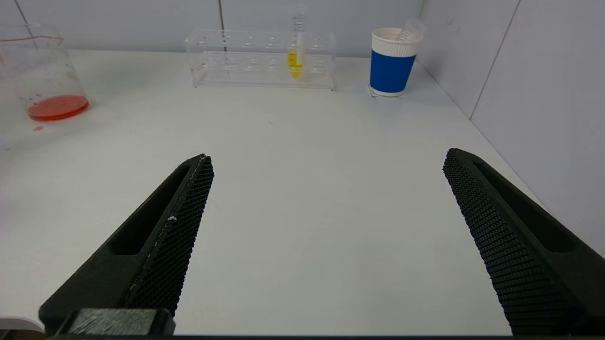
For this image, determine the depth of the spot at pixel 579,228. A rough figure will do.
about 28 cm
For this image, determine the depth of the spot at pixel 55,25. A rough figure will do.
about 63 cm
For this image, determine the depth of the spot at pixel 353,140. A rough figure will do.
about 40 cm
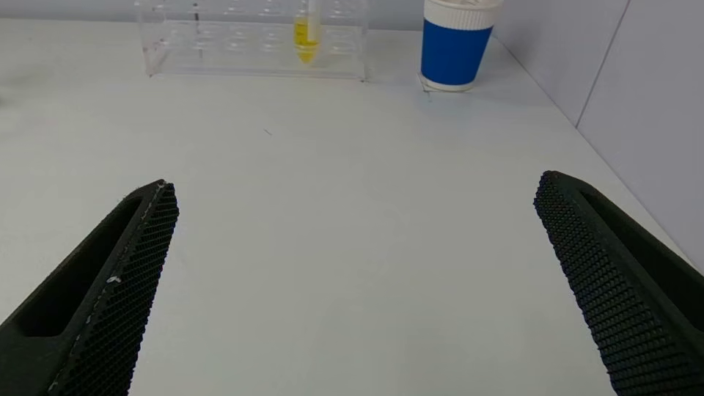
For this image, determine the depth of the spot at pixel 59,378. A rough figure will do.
about 7 cm
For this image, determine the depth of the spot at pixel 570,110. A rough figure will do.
about 49 cm
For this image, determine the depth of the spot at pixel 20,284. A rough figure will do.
about 26 cm
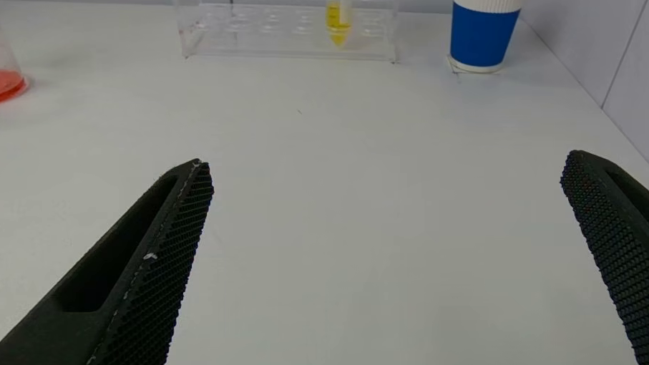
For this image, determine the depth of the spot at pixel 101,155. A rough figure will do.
about 38 cm
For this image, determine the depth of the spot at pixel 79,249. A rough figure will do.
about 30 cm
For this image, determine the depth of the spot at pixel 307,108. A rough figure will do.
about 44 cm
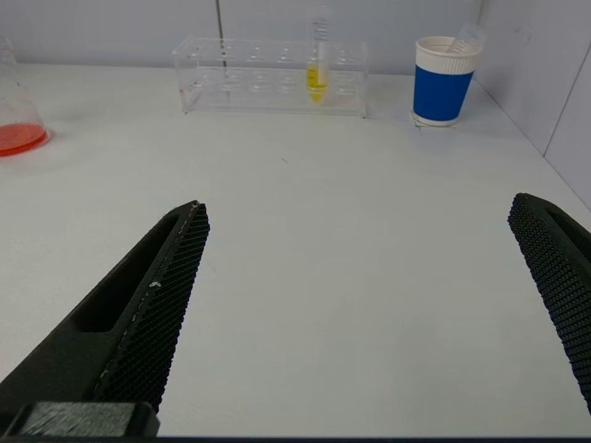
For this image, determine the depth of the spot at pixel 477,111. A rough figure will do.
about 54 cm
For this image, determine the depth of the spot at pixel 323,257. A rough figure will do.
about 31 cm
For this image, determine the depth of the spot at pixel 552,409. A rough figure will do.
about 21 cm
